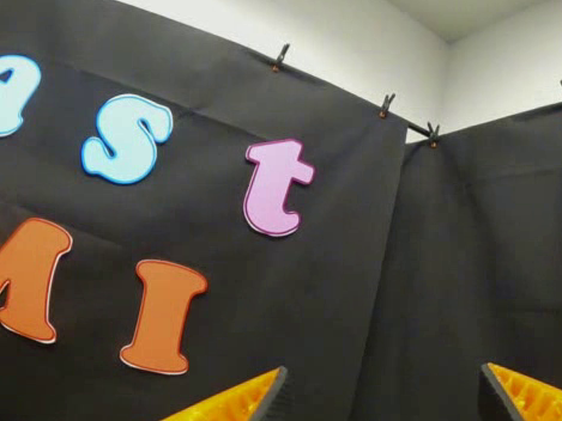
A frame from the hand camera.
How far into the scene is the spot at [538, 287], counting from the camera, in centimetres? 62.5 centimetres from the camera.
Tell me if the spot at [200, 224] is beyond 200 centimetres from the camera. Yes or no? no
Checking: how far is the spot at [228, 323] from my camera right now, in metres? Roughly 0.804 metres from the viewpoint.
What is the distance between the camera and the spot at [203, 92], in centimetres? Approximately 84.2 centimetres.
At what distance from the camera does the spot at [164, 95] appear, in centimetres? Approximately 81.1 centimetres.
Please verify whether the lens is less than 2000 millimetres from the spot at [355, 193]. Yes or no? yes
